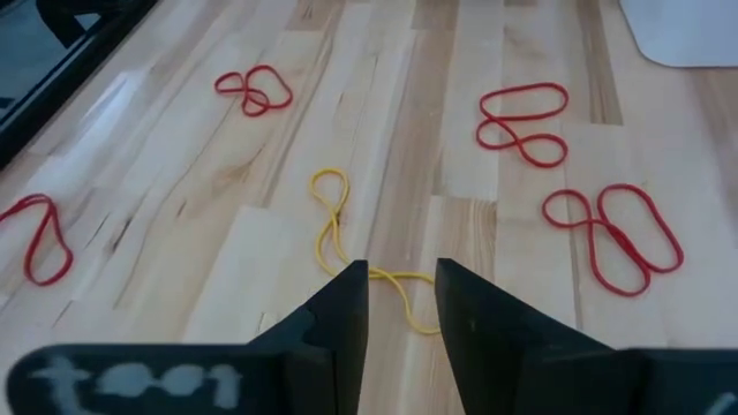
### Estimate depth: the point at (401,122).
11.7 in or so.

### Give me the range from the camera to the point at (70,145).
Around 12.7 in.

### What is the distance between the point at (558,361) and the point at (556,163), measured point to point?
Best guess: 9.4 in.

